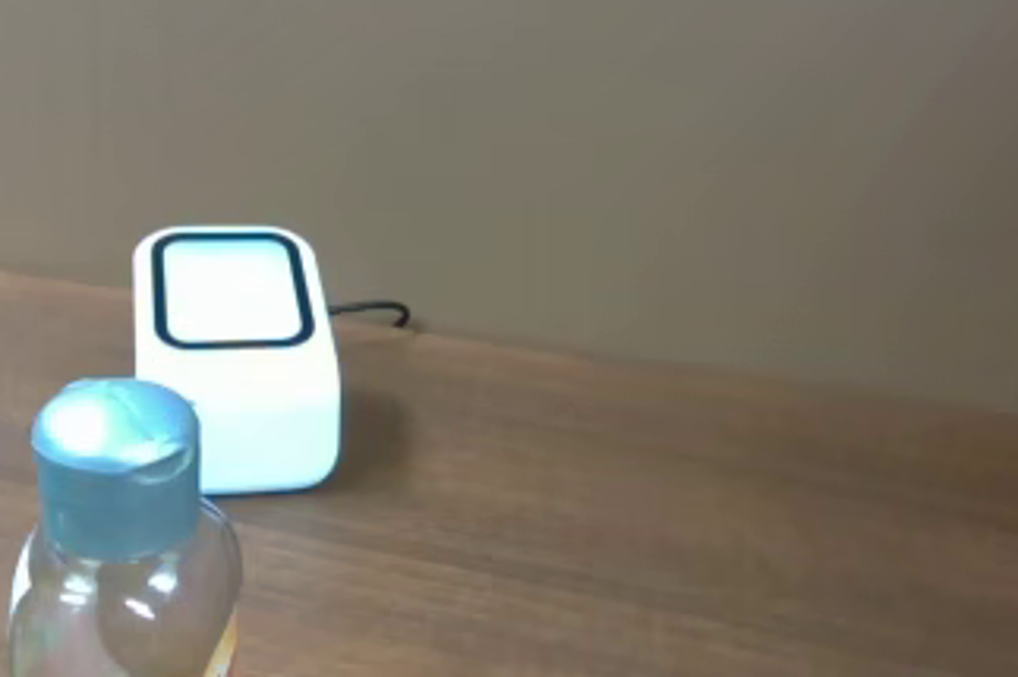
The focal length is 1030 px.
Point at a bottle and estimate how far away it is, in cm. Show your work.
Position in the image: (133, 568)
Endpoints: (14, 662), (232, 658)
Size in pixels = sqrt((232 - 14)^2 + (662 - 658)^2) = 218 px
Actual size: about 4.3 cm
Distance from the camera = focal length * actual size / size in pixels = 1030 * 4.3 / 218 = 20.3 cm
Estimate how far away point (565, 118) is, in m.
0.574
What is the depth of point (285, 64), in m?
0.595
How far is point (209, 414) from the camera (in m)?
0.444
